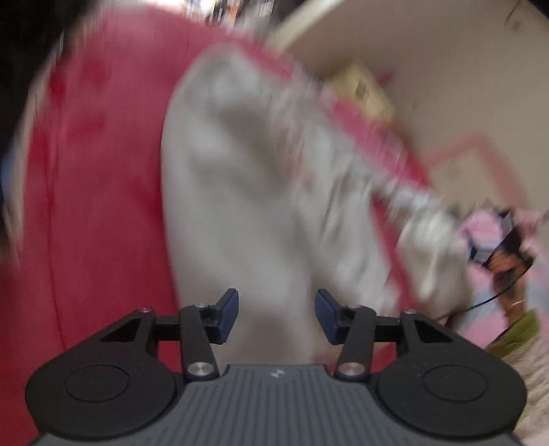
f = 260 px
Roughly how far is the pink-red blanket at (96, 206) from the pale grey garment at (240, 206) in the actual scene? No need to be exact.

6 inches.

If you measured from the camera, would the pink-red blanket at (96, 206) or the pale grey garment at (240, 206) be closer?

The pink-red blanket.

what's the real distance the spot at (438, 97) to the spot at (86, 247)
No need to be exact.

80 inches.

